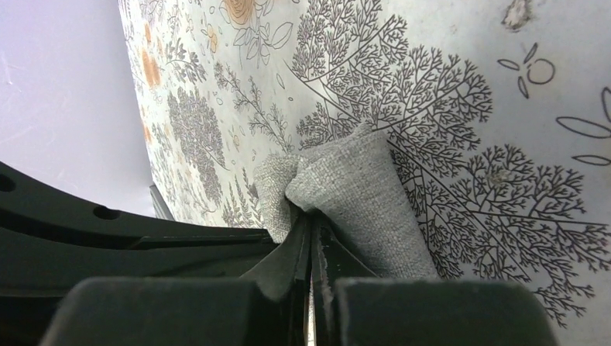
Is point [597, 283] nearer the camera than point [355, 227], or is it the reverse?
Point [597, 283].
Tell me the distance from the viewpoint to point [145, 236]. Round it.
13 cm.
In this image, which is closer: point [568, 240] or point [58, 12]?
Point [568, 240].
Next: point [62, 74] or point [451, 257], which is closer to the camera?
Point [451, 257].
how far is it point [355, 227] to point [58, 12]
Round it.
56 cm.
